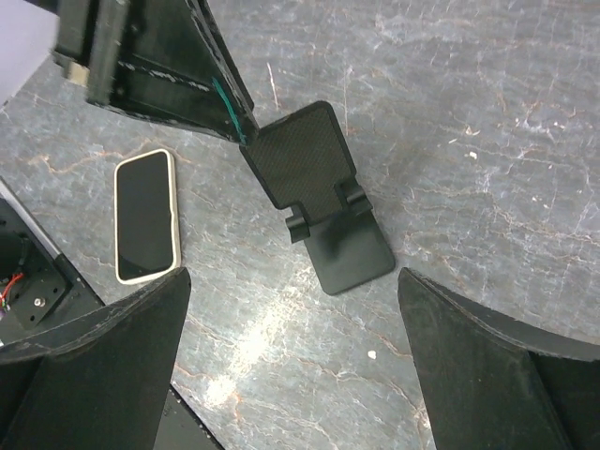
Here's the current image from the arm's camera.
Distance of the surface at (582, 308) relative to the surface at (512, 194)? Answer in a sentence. The distance is about 0.105 m.
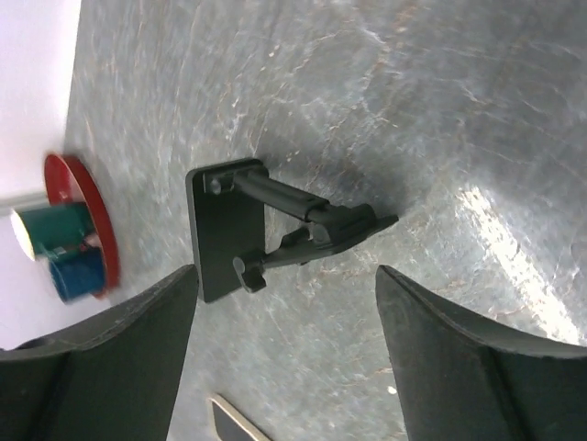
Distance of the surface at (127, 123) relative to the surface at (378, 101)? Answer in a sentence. The distance is about 0.366 m.
